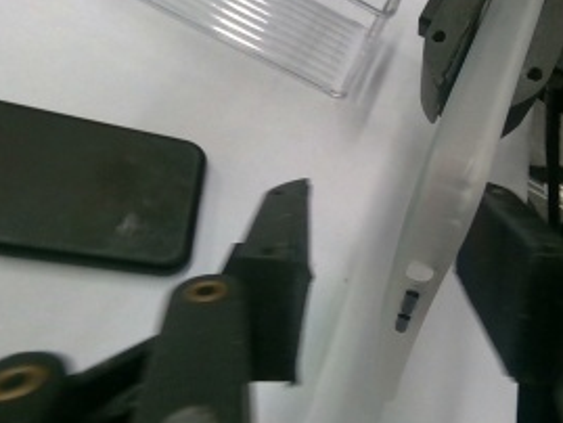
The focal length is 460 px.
Measured from the camera, the spot at pixel 275,375 is 9cm away.
Of the pair the spot at pixel 325,86 and the spot at pixel 57,206, the one farther out is the spot at pixel 325,86.
The spot at pixel 38,153 is at a depth of 23cm.
The vector from the spot at pixel 13,283 to the spot at pixel 57,206 has a length of 4cm.
